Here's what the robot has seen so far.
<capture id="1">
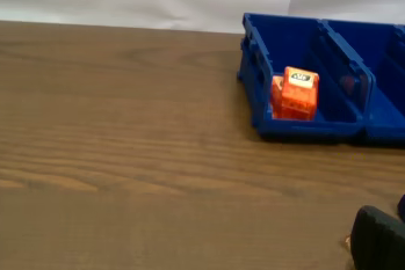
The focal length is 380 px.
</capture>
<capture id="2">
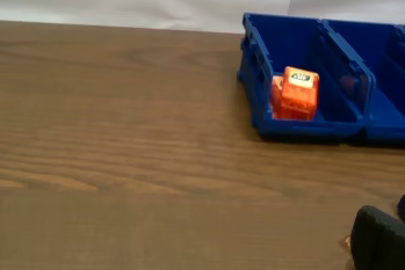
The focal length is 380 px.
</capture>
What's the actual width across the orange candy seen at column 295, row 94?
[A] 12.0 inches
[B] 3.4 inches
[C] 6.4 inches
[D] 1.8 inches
D
